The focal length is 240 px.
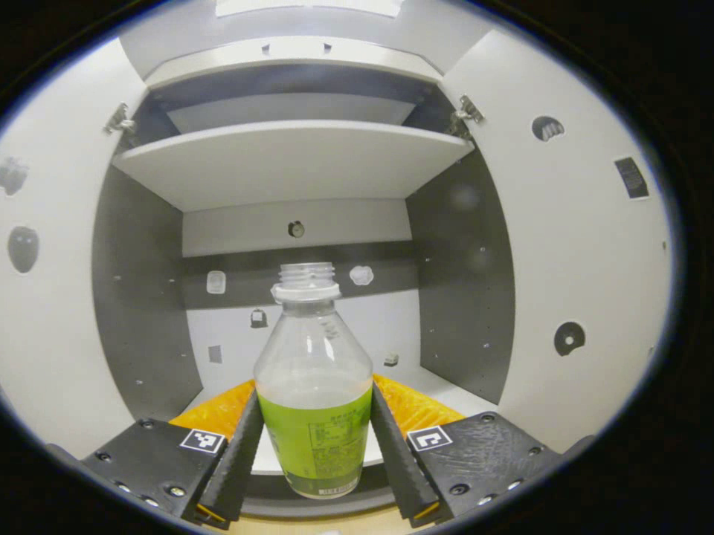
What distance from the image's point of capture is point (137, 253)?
0.210 metres

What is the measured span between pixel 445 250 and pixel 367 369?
32.8cm

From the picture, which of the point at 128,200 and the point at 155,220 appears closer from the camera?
the point at 128,200

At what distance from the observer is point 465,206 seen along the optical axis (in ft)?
1.045

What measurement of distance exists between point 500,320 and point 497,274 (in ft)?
0.220

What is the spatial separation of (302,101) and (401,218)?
330 millimetres

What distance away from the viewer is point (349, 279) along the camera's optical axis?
0.443 metres

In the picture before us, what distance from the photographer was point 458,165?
0.316 m

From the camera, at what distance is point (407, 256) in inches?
19.08

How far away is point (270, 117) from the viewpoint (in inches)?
13.35

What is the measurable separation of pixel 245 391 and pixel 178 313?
0.321 m

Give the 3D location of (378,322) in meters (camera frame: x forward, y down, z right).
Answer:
(0.451, 0.120, 0.043)

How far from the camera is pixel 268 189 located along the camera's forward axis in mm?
363

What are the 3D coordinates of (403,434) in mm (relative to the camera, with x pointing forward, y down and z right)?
(74, 77, 23)

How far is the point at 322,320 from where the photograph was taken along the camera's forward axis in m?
0.102

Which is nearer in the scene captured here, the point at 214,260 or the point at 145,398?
the point at 145,398

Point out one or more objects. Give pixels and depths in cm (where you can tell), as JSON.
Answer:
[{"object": "bottle", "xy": [314, 387], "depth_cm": 8.7}, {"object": "cabinet", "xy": [297, 160], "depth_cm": 28.7}, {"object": "smooth white shelf", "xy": [265, 458]}]

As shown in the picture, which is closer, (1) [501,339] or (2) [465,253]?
(1) [501,339]
